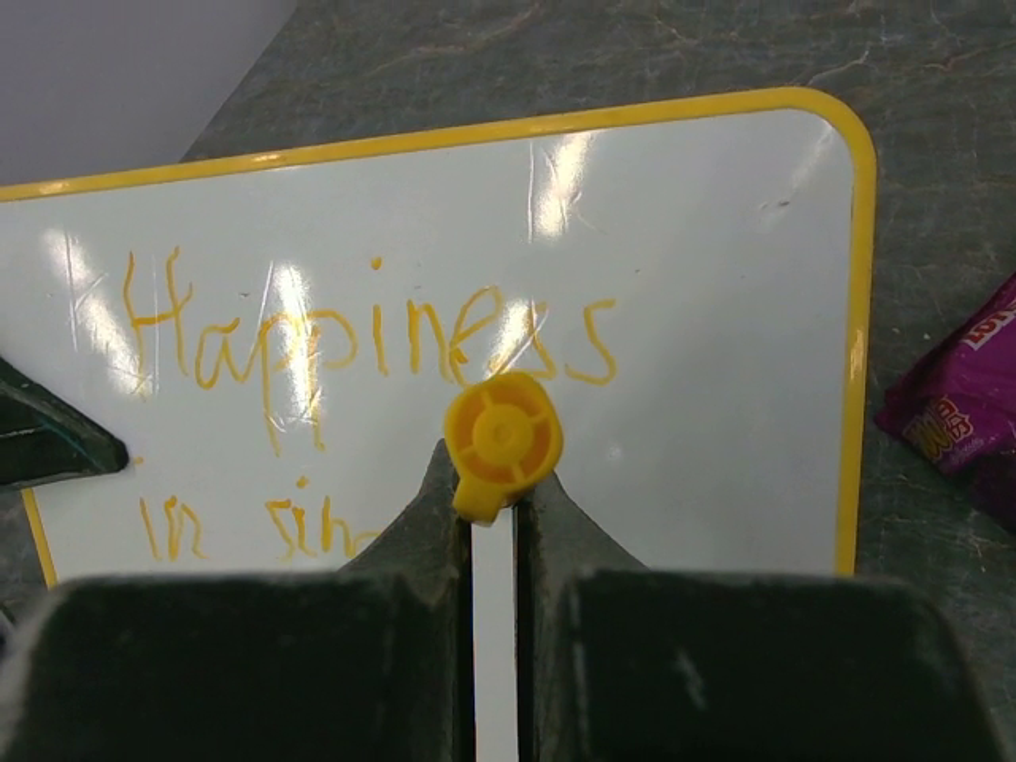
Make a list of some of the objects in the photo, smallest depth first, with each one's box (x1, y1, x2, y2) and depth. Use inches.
1. purple snack bag: [875, 276, 1016, 530], 9.0 in
2. whiteboard with yellow frame: [0, 89, 875, 583], 9.5 in

